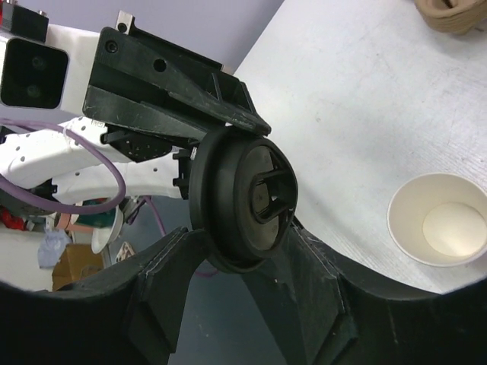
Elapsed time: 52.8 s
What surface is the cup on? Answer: The cup is on a plain white tabletop.
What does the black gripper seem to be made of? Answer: Black plastic
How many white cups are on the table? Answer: There is one white cup on the table.
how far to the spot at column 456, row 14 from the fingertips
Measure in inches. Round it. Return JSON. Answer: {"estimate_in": 14}
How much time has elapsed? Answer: The elapsed time is 52.8 s.
